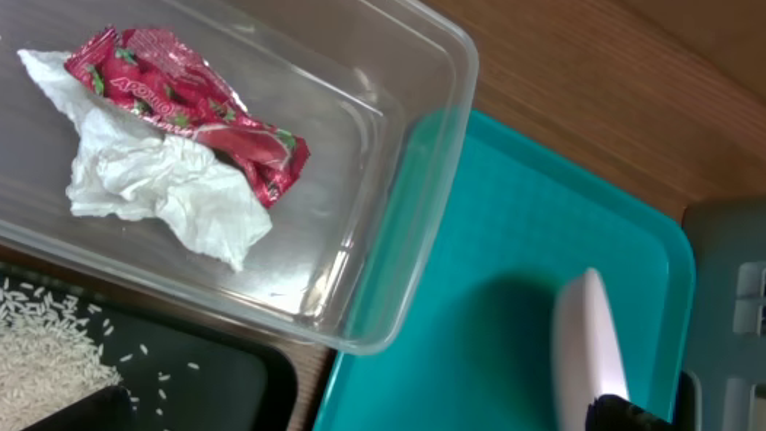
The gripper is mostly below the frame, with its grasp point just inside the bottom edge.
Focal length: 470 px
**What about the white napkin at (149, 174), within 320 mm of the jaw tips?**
yes

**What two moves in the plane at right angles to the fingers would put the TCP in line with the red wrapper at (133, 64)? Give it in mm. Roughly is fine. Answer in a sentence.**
Move 122 mm left and 49 mm up to align with the red wrapper at (133, 64).

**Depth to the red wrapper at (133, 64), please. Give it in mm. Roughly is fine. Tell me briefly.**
Approximately 251 mm.

